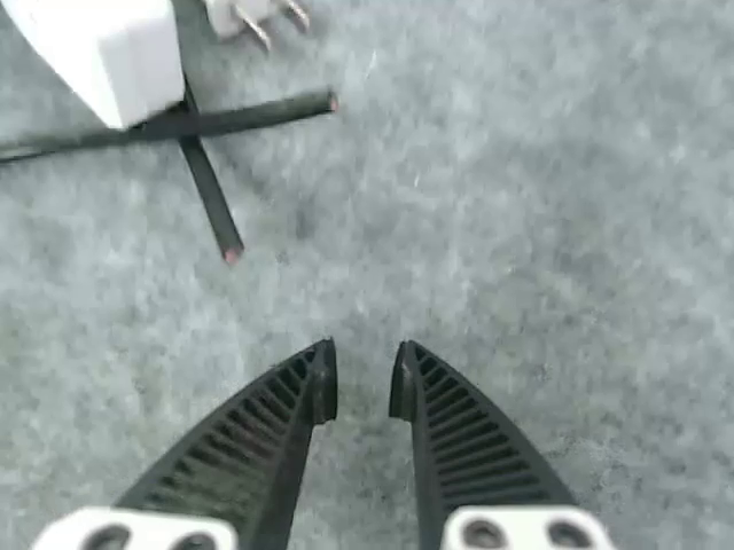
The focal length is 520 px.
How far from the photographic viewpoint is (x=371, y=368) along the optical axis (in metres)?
0.137

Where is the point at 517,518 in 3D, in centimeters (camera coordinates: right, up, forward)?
(2.2, -3.6, 7.5)

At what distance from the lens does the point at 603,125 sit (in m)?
0.153

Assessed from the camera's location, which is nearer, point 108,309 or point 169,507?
point 169,507

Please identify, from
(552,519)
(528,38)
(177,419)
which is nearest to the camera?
(552,519)

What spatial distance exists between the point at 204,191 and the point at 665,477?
0.144 metres

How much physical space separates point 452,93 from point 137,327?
108mm

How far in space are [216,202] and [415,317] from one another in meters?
0.061

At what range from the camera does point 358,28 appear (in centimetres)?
15.1

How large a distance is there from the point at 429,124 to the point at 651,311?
82 millimetres

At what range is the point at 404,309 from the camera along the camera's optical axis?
0.140 m

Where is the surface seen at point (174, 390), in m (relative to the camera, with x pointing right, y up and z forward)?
(-0.048, -0.030, 0.133)

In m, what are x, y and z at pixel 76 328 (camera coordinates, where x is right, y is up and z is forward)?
(-0.073, -0.015, 0.133)

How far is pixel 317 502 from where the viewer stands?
13.2 centimetres

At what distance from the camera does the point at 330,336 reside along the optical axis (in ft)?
0.452

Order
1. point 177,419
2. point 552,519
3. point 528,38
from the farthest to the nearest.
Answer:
point 528,38 → point 177,419 → point 552,519

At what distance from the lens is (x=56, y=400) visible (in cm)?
13.0

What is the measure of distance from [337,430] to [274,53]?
0.106 meters

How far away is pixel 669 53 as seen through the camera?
157mm

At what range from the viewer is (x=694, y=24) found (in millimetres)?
159

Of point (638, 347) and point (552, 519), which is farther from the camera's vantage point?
point (638, 347)

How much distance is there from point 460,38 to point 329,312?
0.292ft
